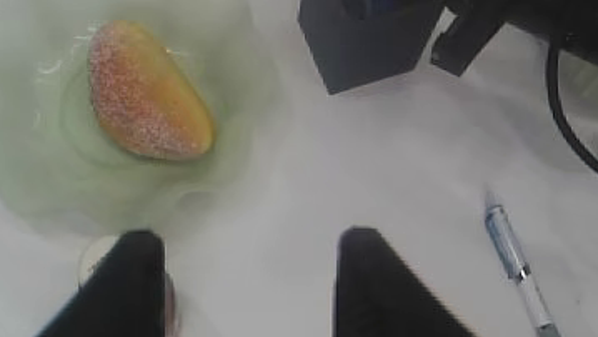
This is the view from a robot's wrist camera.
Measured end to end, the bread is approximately 106 millimeters.
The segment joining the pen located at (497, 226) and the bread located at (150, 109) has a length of 251 millimeters.
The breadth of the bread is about 65 millimeters.
